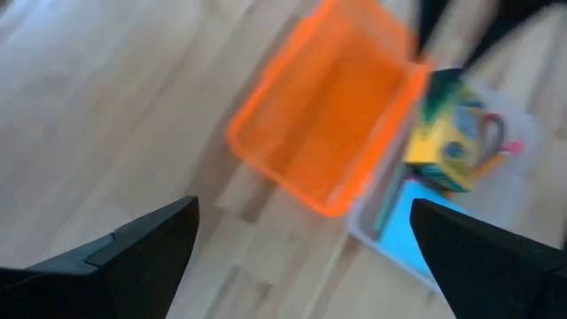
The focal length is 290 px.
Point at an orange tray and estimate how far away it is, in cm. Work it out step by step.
Pixel: (314, 127)
Edge pixels: (275, 56), (393, 139)
Span in pixels = sqrt((393 - 275)^2 + (139 - 56)^2) = 144 px
Real span: about 15.9 cm
Depth = focal length * real span / span in pixels = 290 * 15.9 / 144 = 32.0 cm
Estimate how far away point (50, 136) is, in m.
0.27
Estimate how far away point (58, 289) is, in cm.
4.7
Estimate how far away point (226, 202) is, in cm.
28.2
